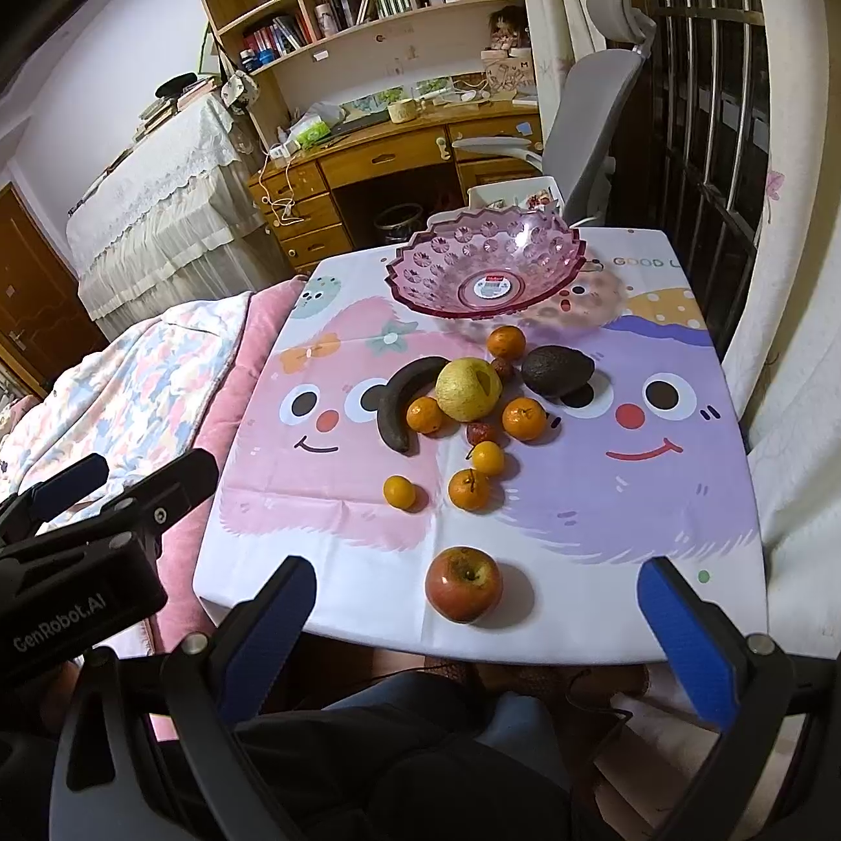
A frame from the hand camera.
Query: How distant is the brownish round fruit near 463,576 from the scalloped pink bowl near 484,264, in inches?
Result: ~18.6 in
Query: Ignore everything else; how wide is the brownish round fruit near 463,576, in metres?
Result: ~0.065 m
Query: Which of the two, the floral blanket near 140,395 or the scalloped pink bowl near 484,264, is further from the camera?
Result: the floral blanket
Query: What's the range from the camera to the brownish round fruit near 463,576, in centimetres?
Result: ~30.8 cm
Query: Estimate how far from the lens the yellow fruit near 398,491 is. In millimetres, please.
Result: ~388 mm
